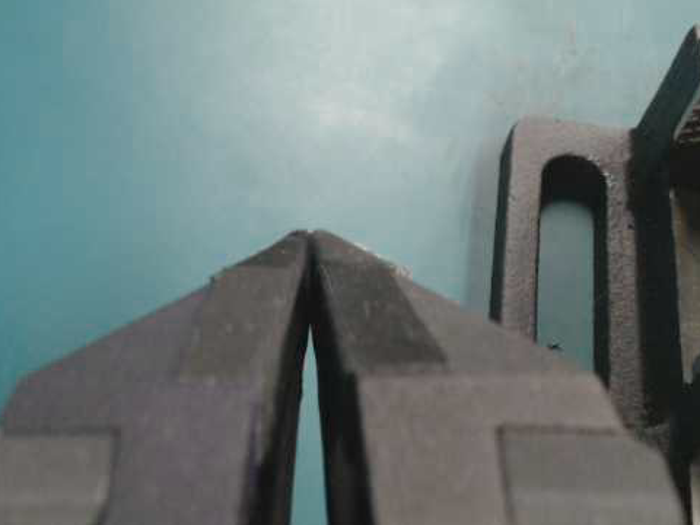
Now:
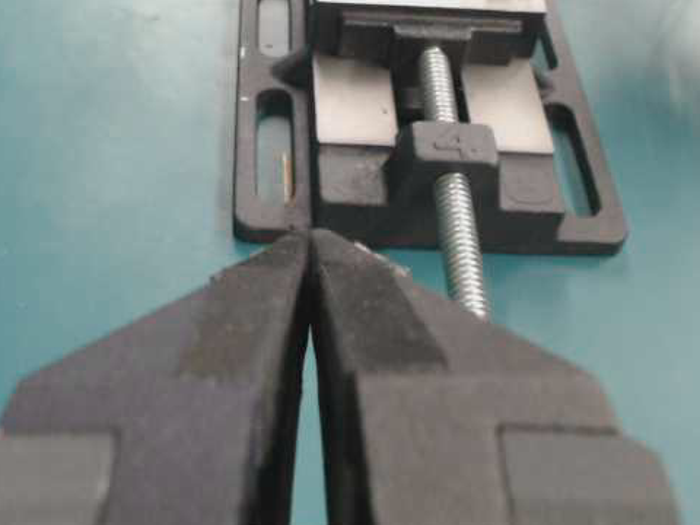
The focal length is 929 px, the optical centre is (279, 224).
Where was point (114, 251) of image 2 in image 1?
out of view
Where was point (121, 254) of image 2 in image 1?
out of view
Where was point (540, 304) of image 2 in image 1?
out of view
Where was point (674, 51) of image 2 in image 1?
out of view
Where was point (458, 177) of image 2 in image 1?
out of view
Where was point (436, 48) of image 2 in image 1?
out of view
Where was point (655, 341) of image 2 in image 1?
out of view
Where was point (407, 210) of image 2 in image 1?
out of view
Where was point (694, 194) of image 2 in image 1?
out of view
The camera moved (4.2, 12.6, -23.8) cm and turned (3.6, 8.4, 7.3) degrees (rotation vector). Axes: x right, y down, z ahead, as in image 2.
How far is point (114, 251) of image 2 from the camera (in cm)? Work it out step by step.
In image 1: out of view, so can't triangulate
Depth ≈ 37.3 cm
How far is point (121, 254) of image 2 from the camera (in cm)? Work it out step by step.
In image 1: out of view, so can't triangulate
Depth ≈ 37.2 cm
